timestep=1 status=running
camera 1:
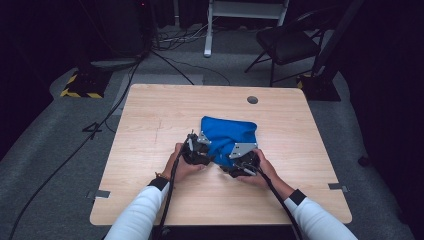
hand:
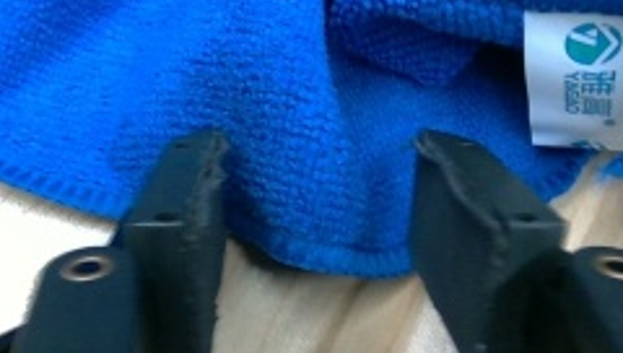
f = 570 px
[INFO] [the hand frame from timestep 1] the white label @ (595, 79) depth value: 11 centimetres
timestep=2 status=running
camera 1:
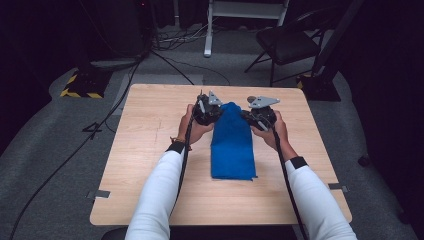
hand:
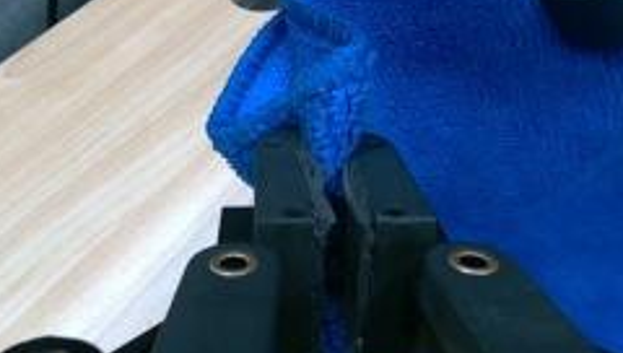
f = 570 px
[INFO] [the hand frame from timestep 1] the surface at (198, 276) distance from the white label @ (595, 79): 8 centimetres
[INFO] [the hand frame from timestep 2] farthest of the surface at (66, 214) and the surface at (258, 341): the surface at (66, 214)
